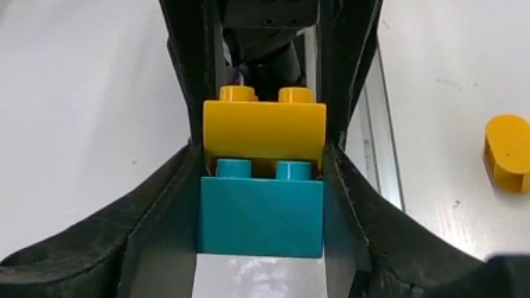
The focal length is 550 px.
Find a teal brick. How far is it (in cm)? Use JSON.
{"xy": [251, 216], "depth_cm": 13.4}
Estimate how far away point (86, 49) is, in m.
0.745
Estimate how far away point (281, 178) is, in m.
0.140
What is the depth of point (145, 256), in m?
0.083
